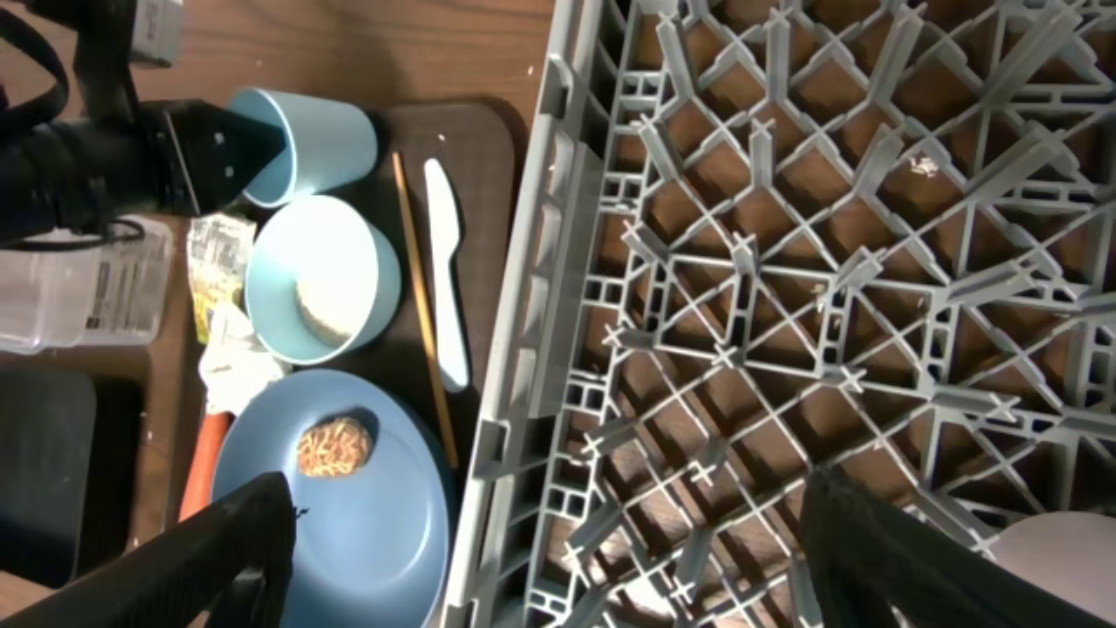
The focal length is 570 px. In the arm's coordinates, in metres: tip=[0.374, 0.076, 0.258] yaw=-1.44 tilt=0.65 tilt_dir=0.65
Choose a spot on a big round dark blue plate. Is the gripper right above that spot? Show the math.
Big round dark blue plate: pixel (374, 522)
Spot straight below the gripper: (706, 420)
Gap right in the image ≈ -0.240 m
Gap up in the image ≈ -0.082 m
Image right, in the arm's axes = (cos(yaw), sin(yaw)) = (cos(-1.44), sin(-1.44)) = (0.130, -0.991)
Image up, in the arm's axes = (-sin(yaw), cos(yaw)) = (0.991, 0.130)
Move = gap right × image right + gap up × image up = -0.240 × (0.130, -0.991) + (-0.082) × (0.991, 0.130) = (-0.112, 0.227) m
Goal = tip + move = (0.374, 0.076) + (-0.112, 0.227) = (0.262, 0.303) m
Distance to move = √((-0.112)² + 0.227²) = 0.253 m
Lined up (within 0.02 m)? 0.253 ≥ 0.02, so no
